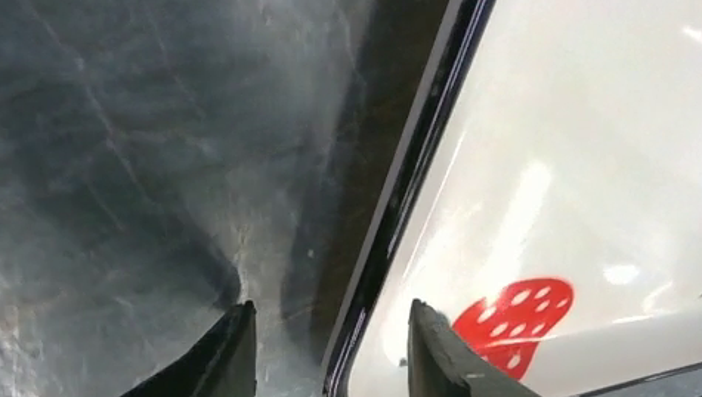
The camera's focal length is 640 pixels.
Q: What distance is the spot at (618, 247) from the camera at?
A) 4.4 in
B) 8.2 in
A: B) 8.2 in
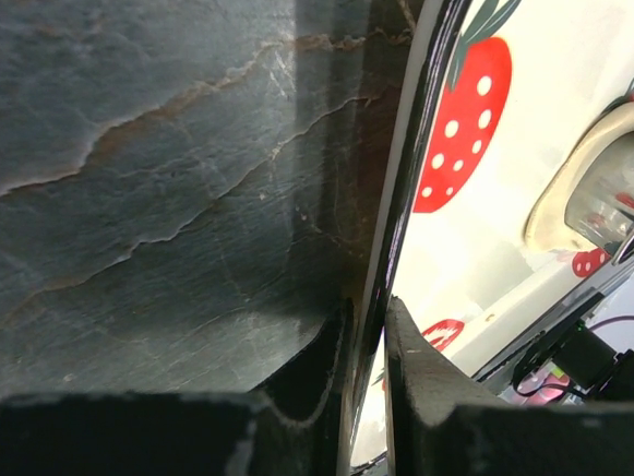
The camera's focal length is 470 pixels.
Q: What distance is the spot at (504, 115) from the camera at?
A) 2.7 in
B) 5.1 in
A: B) 5.1 in
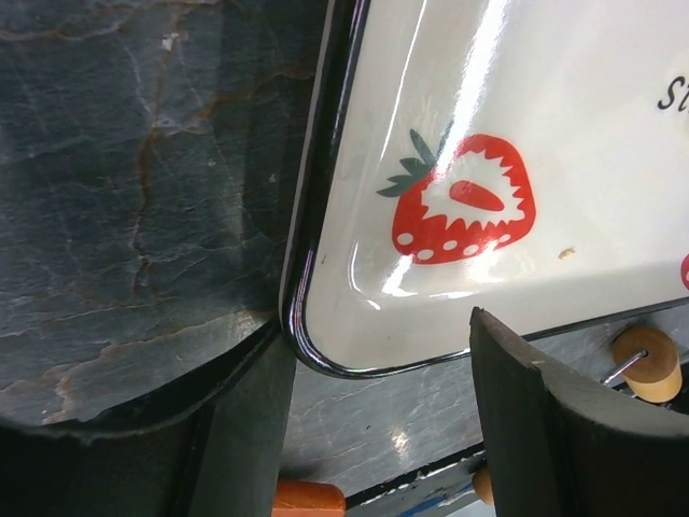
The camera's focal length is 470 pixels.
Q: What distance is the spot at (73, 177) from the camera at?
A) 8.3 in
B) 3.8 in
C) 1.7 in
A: B) 3.8 in
